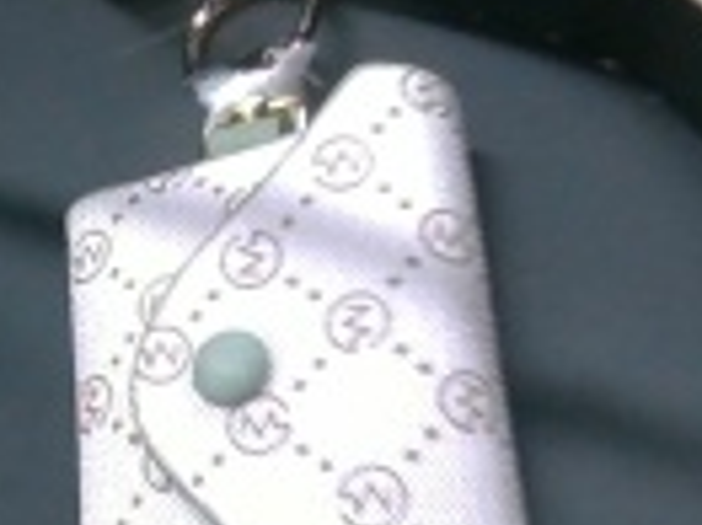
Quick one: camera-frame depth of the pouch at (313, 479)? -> ~14.3 centimeters
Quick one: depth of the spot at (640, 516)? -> ~15.8 centimeters
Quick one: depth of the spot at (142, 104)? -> ~21.2 centimeters
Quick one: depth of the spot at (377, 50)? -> ~20.2 centimeters
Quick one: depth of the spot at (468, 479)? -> ~14.3 centimeters
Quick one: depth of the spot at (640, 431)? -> ~16.3 centimeters
